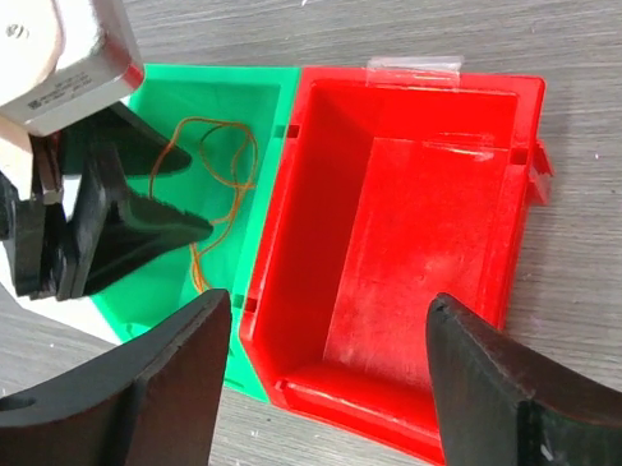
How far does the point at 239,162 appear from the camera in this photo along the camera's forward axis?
38.7 centimetres

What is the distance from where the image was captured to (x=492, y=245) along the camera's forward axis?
22.3cm

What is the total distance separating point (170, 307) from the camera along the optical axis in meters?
0.39

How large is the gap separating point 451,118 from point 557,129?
0.207 ft

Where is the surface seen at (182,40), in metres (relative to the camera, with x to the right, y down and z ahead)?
(-0.102, -0.154, 0.446)

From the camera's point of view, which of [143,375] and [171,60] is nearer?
[143,375]

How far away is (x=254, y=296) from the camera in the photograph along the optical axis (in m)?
0.27

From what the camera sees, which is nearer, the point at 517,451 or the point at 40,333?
the point at 517,451

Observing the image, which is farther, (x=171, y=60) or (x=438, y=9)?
(x=171, y=60)

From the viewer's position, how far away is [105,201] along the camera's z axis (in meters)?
0.21

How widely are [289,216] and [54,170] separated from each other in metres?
0.11

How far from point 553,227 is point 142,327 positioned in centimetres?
25.2

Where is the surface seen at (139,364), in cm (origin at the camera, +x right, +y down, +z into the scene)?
(-2.9, 2.2, 9.3)

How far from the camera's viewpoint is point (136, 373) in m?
0.09

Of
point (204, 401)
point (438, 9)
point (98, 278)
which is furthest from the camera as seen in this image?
point (438, 9)

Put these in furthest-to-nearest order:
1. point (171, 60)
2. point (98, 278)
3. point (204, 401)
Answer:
1. point (171, 60)
2. point (98, 278)
3. point (204, 401)

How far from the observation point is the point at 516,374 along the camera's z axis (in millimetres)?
86

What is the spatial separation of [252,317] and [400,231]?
0.345 feet

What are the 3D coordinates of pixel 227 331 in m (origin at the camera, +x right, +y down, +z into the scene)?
(-0.022, 0.027, 0.151)

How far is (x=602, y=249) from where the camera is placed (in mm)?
270

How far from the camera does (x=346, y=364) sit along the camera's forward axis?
32.5 cm

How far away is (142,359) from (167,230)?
0.19 metres

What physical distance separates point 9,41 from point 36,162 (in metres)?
0.05
